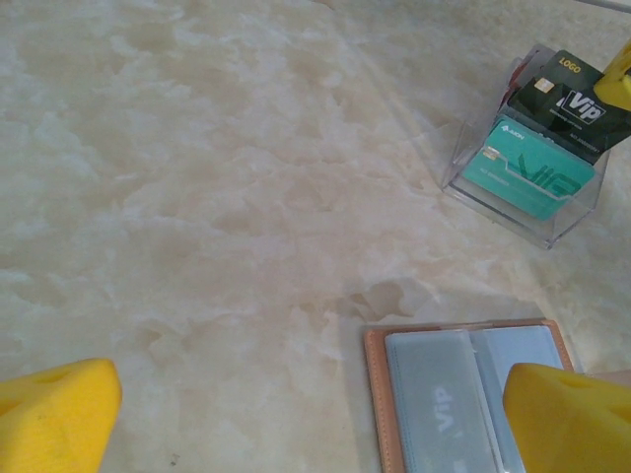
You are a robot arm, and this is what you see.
1. Estimate the offset from the camera to the teal card in millimeters, expressed along x right, y down, z forward.
(170, -59, 310)
